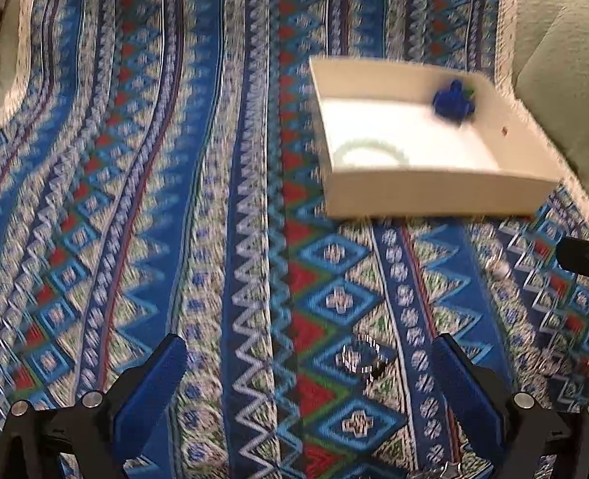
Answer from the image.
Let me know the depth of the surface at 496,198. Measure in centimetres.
About 20 centimetres.
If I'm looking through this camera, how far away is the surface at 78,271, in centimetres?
About 19 centimetres.
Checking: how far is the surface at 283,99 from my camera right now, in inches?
About 12 inches.
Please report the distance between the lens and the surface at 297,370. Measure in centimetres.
About 15 centimetres.
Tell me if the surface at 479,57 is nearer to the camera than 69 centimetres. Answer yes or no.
Yes.
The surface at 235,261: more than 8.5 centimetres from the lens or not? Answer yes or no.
Yes.
